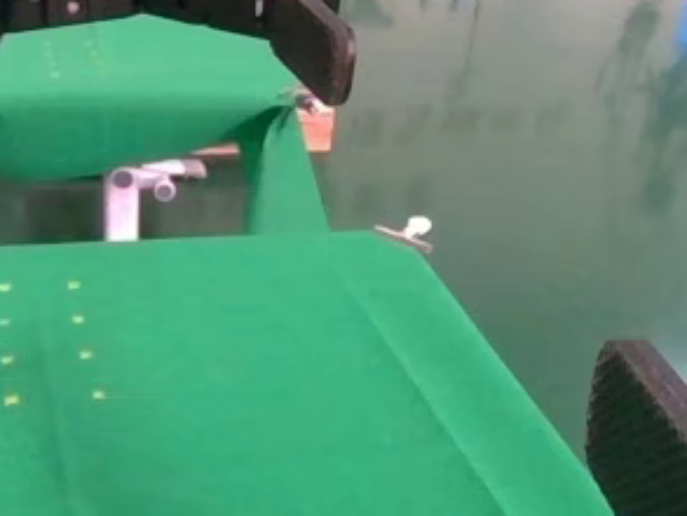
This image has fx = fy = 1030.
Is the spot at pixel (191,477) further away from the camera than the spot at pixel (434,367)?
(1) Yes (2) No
2
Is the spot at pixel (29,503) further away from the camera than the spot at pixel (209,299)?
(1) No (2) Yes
1
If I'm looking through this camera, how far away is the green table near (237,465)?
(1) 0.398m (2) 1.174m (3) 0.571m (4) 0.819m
4
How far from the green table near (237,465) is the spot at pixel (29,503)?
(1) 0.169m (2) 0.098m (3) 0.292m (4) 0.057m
1
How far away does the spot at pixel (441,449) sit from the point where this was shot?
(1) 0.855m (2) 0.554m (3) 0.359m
1
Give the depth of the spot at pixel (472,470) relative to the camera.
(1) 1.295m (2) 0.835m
2
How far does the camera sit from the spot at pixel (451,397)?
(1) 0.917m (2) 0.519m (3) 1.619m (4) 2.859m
1
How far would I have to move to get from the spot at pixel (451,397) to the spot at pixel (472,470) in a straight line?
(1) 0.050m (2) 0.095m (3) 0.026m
2
